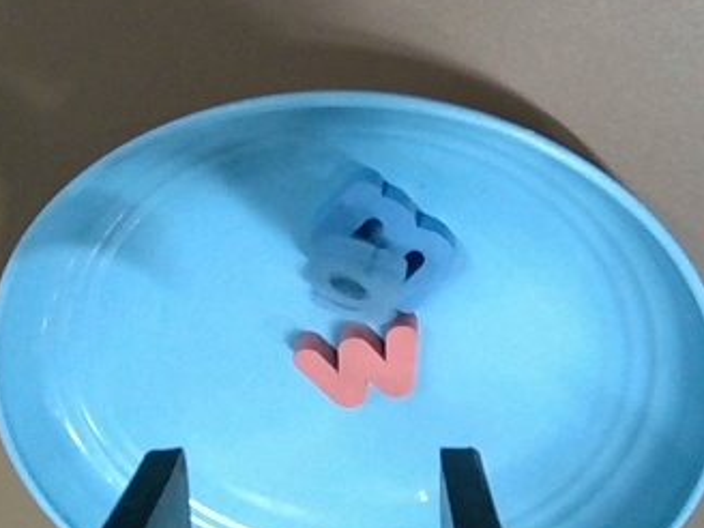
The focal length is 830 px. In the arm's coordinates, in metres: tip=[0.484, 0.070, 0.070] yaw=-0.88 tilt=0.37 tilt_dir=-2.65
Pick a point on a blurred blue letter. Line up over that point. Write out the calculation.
Blurred blue letter: pixel (376, 241)
Where the gripper would land: (343, 293)
Error right in the image ≈ 0.009 m
Error up in the image ≈ 0.017 m
Image right, in the arm's axes = (cos(yaw), sin(yaw)) = (cos(-0.88), sin(-0.88)) = (0.637, -0.771)
Image up, in the arm's axes = (-sin(yaw), cos(yaw)) = (0.771, 0.637)
Move = error right × image right + error up × image up = 0.009 × (0.637, -0.771) + 0.017 × (0.771, 0.637) = (0.019, 0.004) m
Goal = tip + move = (0.484, 0.070) + (0.019, 0.004) = (0.503, 0.074) m
Length of the move = √(0.019² + 0.004²) = 0.019 m
Already lined up (within 0.02 m)? 0.019 < 0.02, so yes
